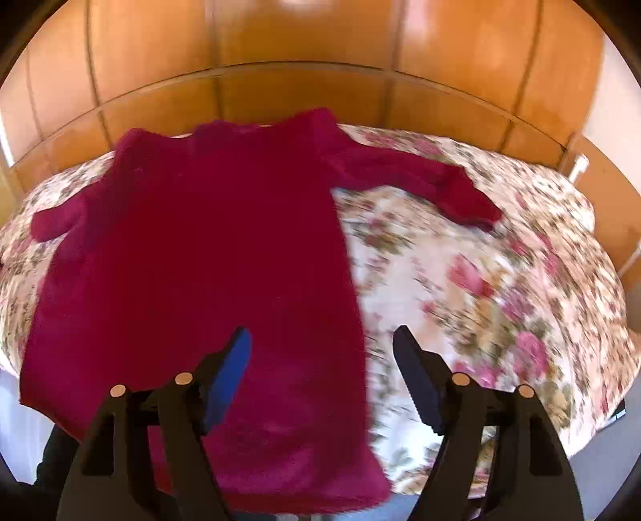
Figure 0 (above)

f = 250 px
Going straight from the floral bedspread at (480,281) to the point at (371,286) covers 13.8 centimetres.
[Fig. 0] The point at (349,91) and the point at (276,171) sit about 34.2 centimetres from each other.
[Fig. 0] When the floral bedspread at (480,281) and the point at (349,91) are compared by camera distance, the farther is the point at (349,91).
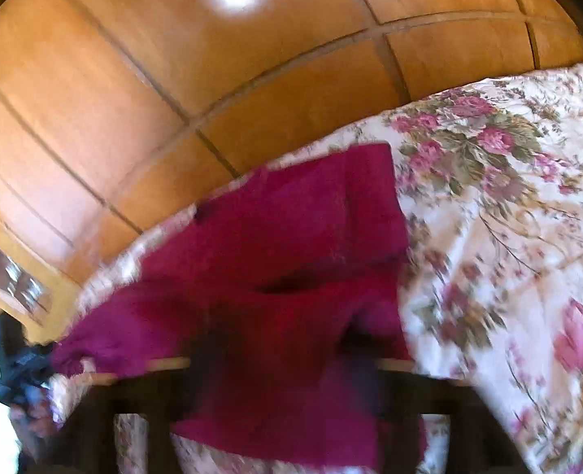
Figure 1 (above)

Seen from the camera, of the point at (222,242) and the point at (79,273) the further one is the point at (79,273).
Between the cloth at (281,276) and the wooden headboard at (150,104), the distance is 44.4 centimetres.
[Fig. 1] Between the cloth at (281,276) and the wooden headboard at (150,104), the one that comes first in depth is the cloth.
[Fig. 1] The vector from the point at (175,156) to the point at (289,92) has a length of 28.2 centimetres.
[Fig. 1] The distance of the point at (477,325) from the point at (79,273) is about 138.6 centimetres.
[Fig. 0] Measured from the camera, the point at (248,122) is 50.3 centimetres away.
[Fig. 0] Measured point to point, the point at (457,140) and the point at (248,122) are 55.2 centimetres apart.
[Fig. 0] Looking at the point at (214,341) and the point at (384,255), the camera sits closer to the point at (214,341).
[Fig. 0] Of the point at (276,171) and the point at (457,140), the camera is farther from the point at (457,140).
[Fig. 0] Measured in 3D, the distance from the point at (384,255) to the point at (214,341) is 18.5 centimetres.
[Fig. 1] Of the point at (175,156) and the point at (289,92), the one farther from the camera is the point at (175,156).
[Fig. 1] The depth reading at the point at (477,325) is 13.5 centimetres.
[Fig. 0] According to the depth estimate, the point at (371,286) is 23.0 centimetres from the camera.
